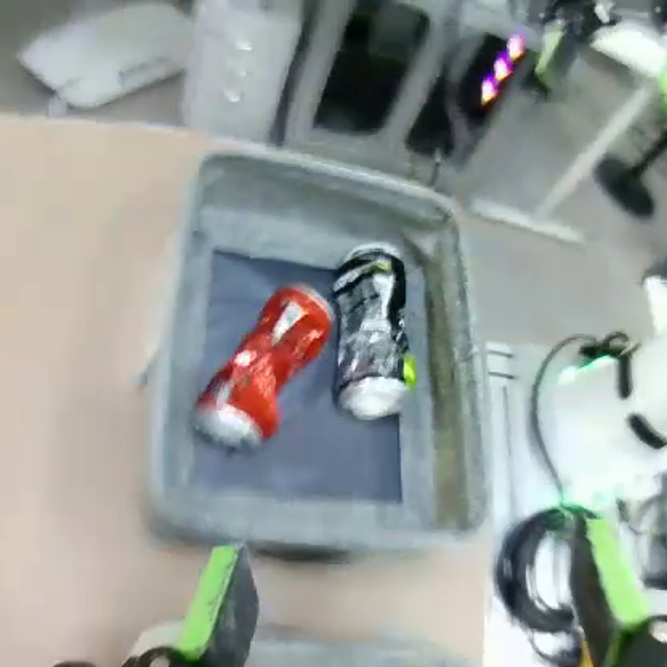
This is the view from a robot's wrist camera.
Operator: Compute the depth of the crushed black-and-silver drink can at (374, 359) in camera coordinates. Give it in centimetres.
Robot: 42
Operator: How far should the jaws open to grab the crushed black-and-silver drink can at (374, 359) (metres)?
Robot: 0.05
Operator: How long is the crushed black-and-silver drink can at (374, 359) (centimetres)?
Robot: 14
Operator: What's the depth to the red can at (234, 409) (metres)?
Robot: 0.39
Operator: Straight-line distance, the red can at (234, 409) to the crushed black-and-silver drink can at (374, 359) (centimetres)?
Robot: 11
